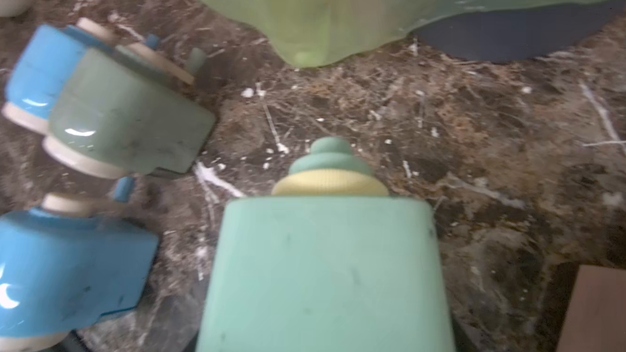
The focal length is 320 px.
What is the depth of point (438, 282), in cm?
6.8
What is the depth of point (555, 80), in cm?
18.4
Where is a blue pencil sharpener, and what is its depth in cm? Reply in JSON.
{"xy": [66, 260], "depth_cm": 18.5}
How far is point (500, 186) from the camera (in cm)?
18.0
